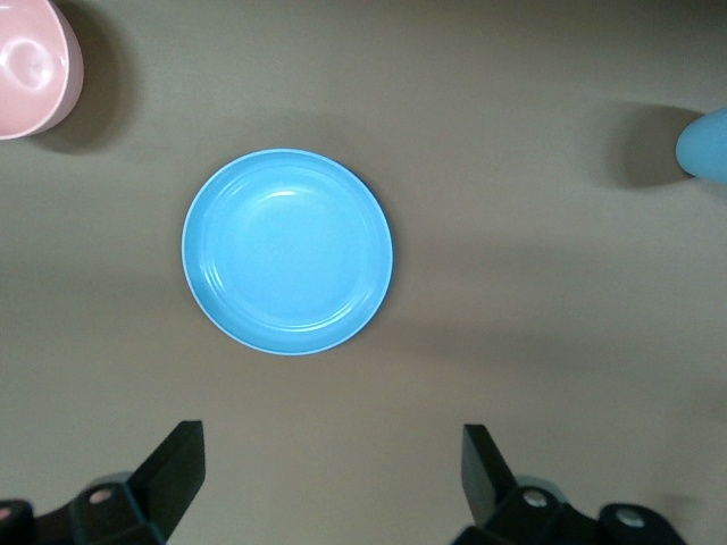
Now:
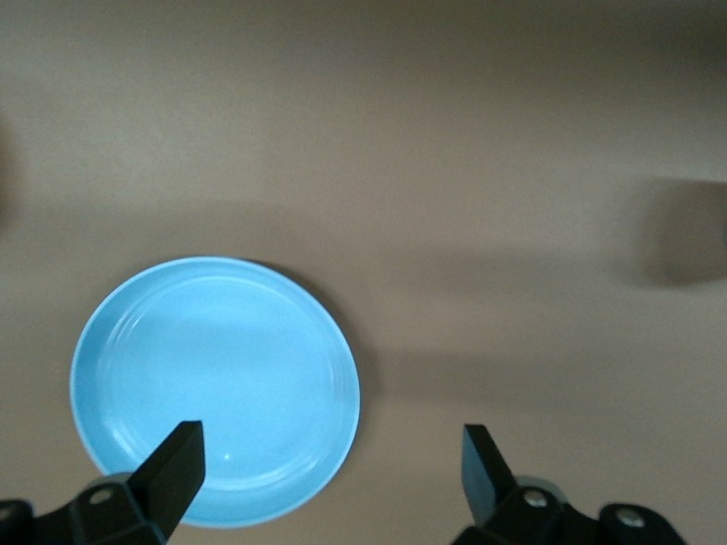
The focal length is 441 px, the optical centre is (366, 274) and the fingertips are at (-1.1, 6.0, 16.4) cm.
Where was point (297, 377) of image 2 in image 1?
[344, 246]
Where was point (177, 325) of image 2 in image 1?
[259, 201]
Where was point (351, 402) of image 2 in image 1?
[386, 265]
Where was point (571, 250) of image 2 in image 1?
[556, 157]
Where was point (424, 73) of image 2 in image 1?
[449, 13]
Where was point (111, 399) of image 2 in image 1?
[209, 253]
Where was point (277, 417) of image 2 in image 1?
[327, 277]
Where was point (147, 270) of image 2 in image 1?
[241, 157]
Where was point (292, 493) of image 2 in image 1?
[333, 336]
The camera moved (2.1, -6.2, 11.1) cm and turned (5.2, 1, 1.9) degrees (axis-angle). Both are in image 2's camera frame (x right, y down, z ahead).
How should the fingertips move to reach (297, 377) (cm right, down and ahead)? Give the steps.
Same point in image 1: (344, 246)
Lens distortion: small
Corrected for the turn = (344, 246) rotated by (-5.2, -1, -1.9) degrees = (336, 287)
Shift in y = 287 − 377 = -90 px
Pixels from centre = 287 − 274 = 13 px
Depth = (focal length × move down − pixels from centre × move ahead) ÷ shift = (441 × (-6.2) − 13 × 11.1) ÷ (-90) = (-2734.2 − 144.3) ÷ (-90) = -2878.5 ÷ (-90) = 32.0 cm
Right of the camera = (x − centre x) × depth ÷ focal length = (297 − 366) × 32.0 ÷ 441 = -5.0 cm
Down from the camera = (y − centre y) × depth ÷ focal length = (377 − 274) × 32.0 ÷ 441 = 7.5 cm
From the fingertips = (right, down, depth) − fingertips = (-5.0, 7.5, 32.0) − (-1.1, 6.0, 16.4) = (-3.9, 1.5, 15.6) cm
Between the fingers? no
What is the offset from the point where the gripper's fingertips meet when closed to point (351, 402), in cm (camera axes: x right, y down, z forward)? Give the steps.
Same point in image 1: (386, 265)
Lens distortion: small
Corrected for the turn = (386, 265) rotated by (-5.2, -1, -1.9) degrees = (379, 305)
Shift in y = 305 − 402 = -97 px
Pixels from centre = 305 − 274 = 31 px
Depth = (focal length × move down − pixels from centre × move ahead) ÷ shift = (441 × (-6.2) − 31 × 11.1) ÷ (-97) = (-2734.2 − 344.1) ÷ (-97) = -3078.3 ÷ (-97) = 31.7 cm
Right of the camera = (x − centre x) × depth ÷ focal length = (351 − 366) × 31.7 ÷ 441 = -1.1 cm
Down from the camera = (y − centre y) × depth ÷ focal length = (402 − 274) × 31.7 ÷ 441 = 9.2 cm
From the fingertips = (right, down, depth) − fingertips = (-1.1, 9.2, 31.7) − (-1.1, 6.0, 16.4) = (0.0, 3.2, 15.3) cm
Between the fingers? no
